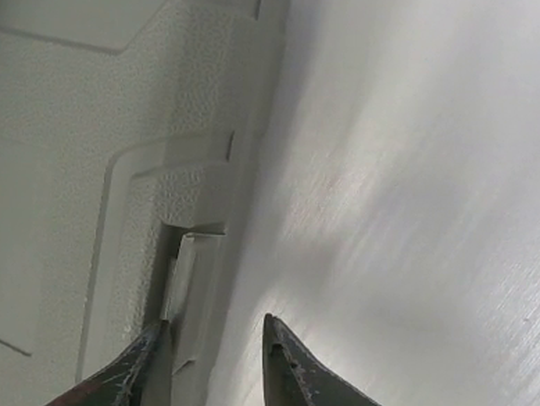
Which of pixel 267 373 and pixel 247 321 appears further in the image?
pixel 247 321

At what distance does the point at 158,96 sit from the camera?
0.136 m

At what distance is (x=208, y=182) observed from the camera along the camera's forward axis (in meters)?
0.144

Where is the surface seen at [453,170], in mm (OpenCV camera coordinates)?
(51, -9, 158)

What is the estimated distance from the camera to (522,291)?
153 mm

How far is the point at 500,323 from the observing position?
156mm

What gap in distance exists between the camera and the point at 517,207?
15.2cm

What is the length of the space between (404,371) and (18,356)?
0.398 feet

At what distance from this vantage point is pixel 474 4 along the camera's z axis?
0.153 meters

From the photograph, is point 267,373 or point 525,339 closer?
point 267,373

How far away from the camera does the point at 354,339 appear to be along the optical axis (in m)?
0.171

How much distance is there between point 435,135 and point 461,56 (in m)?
0.022

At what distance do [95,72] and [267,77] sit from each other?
0.158ft

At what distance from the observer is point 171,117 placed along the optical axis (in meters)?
0.137

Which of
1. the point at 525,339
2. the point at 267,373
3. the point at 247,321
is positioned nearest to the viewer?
the point at 267,373

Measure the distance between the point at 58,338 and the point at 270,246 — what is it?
0.072 metres

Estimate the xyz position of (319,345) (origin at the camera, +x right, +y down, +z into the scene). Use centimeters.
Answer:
(1.6, 4.6, 17.5)

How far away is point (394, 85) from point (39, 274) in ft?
0.384

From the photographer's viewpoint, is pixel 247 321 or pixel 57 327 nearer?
pixel 57 327

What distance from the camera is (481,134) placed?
0.155 metres

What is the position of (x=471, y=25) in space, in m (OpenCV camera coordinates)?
(0.053, -0.047, 0.154)

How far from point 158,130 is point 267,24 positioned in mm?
41

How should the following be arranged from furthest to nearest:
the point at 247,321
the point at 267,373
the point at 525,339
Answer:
the point at 247,321 → the point at 525,339 → the point at 267,373
